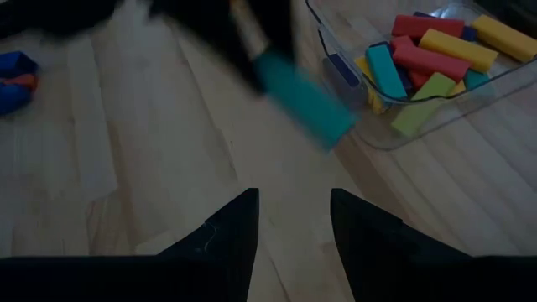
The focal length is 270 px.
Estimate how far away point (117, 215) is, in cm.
31.6
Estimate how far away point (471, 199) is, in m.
0.262
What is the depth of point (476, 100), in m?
0.304
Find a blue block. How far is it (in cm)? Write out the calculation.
Location: (381, 64)
Opposite edges: (374, 77), (395, 69)
Apparent size = sqrt((395 - 374)^2 + (77 - 69)^2) = 22 px
Physical size: about 2.5 cm
Depth = focal length * physical size / apparent size = 270 * 2.5 / 22 = 30.7 cm
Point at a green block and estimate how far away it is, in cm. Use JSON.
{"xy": [414, 114], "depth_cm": 28.6}
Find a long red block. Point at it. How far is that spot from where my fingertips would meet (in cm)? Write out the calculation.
Where the fingertips would meet: pixel (298, 199), depth: about 10.9 cm
Long red block: pixel (420, 59), depth: about 30.0 cm
Forward = object depth - fingertip depth = 30.0 - 10.9 = 19.1 cm
Right of the fingertips: about 15.4 cm
Down from the fingertips: about -12.2 cm
Distance = sqrt(forward^2 + right^2 + down^2) = sqrt(19.1^2 + 15.4^2 + (-12.2)^2) = 27.4 cm
